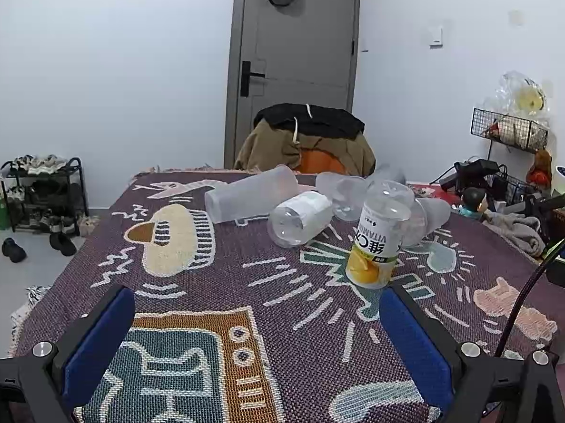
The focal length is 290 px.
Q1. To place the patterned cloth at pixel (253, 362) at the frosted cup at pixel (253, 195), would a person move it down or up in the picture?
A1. Up.

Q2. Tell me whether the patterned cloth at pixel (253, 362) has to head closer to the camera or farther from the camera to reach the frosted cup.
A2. Farther.

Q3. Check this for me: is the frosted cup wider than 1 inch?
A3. Yes.

